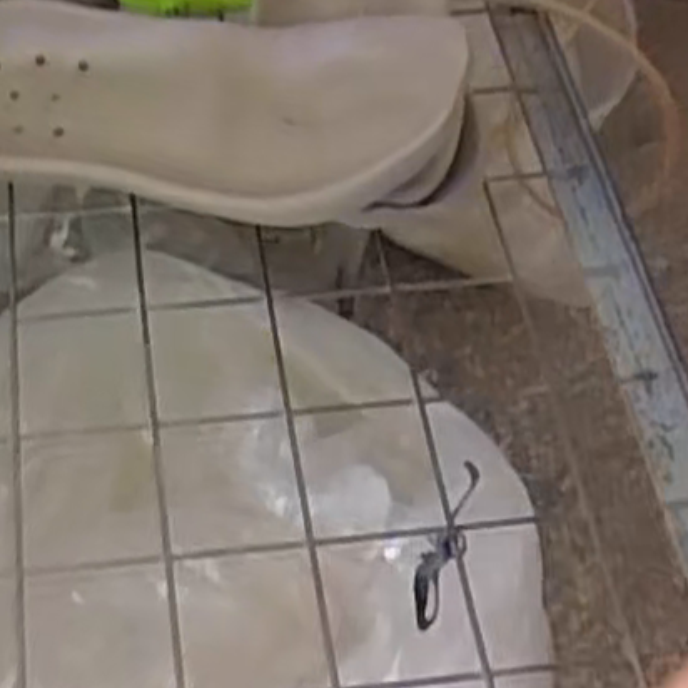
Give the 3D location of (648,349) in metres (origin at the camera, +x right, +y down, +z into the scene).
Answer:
(0.150, 0.002, 0.627)

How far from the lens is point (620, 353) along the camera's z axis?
62.9cm

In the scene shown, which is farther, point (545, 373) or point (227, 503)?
point (545, 373)

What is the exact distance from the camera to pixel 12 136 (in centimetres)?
63.3

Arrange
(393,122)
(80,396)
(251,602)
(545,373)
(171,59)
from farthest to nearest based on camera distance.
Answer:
(545,373) → (80,396) → (251,602) → (171,59) → (393,122)

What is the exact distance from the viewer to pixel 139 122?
0.622 metres

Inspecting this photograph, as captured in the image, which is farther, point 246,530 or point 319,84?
point 246,530

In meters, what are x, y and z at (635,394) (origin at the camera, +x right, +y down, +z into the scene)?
(0.142, 0.024, 0.619)

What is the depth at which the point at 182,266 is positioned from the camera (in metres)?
1.040

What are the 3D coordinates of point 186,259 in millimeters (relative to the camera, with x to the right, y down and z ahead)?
(-134, -71, 1035)

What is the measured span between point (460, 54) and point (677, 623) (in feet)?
3.122

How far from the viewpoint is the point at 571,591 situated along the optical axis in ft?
4.487

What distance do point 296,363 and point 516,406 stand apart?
1.922 feet

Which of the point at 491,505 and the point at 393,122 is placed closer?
the point at 393,122

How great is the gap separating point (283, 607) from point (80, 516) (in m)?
0.172

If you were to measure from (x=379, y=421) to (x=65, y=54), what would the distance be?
43.0 centimetres

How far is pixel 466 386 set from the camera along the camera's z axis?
4.989 ft

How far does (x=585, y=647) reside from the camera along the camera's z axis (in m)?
1.349

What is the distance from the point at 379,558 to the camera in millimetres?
892

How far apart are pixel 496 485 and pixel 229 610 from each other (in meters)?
0.209

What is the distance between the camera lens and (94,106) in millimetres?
631

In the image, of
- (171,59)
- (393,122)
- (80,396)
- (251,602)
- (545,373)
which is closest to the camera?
(393,122)

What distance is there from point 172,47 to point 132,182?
0.263ft
